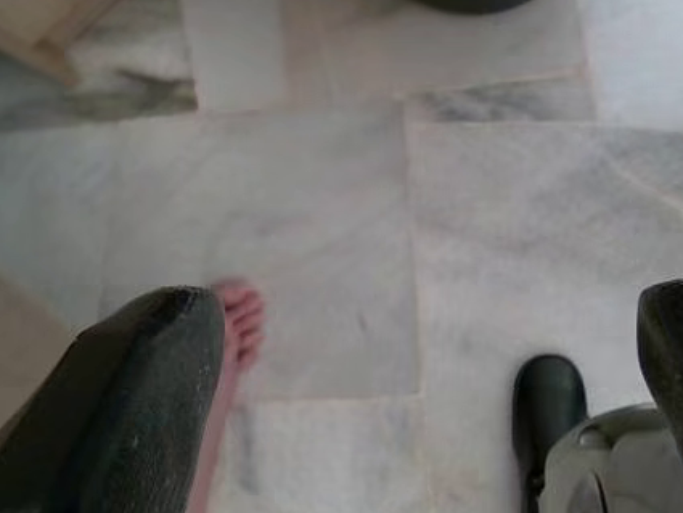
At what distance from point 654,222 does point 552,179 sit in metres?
0.109

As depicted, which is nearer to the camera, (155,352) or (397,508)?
(155,352)

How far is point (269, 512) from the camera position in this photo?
0.673m

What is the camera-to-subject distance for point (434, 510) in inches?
25.26

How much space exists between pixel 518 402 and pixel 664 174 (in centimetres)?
27.1

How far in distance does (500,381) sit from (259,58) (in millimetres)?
433

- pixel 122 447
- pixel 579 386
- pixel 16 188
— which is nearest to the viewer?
pixel 122 447

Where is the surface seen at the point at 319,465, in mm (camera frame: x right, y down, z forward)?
(-22, 211, 668)

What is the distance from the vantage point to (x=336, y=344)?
67.8 cm

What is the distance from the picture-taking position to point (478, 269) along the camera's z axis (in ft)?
2.166

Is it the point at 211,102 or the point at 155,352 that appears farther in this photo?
the point at 211,102

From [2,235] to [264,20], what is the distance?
1.351 ft

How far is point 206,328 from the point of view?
97 millimetres

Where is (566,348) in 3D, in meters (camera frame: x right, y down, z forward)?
(0.223, 0.091, 0.637)

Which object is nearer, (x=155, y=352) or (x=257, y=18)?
(x=155, y=352)

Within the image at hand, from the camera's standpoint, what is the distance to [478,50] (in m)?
0.686

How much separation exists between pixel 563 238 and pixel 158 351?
0.621 meters

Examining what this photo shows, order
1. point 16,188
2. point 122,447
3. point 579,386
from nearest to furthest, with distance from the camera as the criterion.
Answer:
1. point 122,447
2. point 579,386
3. point 16,188

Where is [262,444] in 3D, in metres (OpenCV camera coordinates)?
(-0.080, 0.193, 0.681)

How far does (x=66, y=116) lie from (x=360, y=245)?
398mm

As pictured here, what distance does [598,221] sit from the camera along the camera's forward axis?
0.644 meters

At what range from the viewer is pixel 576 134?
657mm

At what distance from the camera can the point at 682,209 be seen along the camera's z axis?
0.630m
